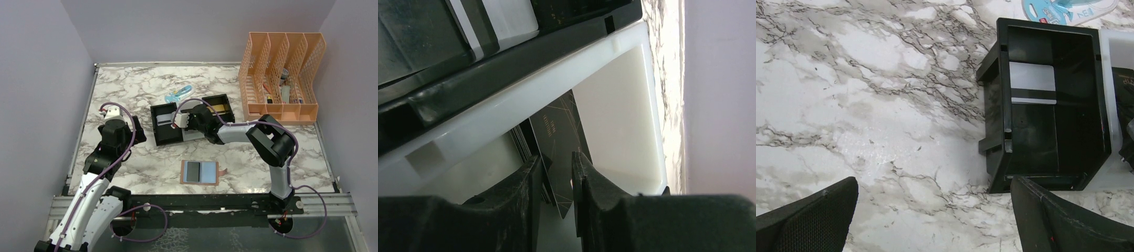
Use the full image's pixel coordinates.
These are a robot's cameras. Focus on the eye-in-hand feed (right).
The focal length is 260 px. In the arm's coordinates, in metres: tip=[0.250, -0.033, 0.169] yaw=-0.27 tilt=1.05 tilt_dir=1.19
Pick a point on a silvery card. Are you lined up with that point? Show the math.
Silvery card: pixel (1032, 85)
Going straight down, the gripper lands at: (912, 188)
Offset right in the picture: about 0.152 m
Offset up in the picture: about 0.131 m
Picture right, in the arm's axes = (cos(yaw), sin(yaw)) = (cos(-0.27), sin(-0.27)) = (0.964, -0.267)
Picture up, in the arm's axes = (-sin(yaw), cos(yaw)) = (0.267, 0.964)
Move = offset right * picture right + offset up * picture up = 0.152 * (0.964, -0.267) + 0.131 * (0.267, 0.964) = (0.182, 0.086) m
New position = tip + move = (0.250, -0.033) + (0.182, 0.086) = (0.432, 0.053) m
Length of the move = sqrt(0.182^2 + 0.086^2) = 0.201 m
Lined up (within 0.02 m)? 0.201 >= 0.02, so no
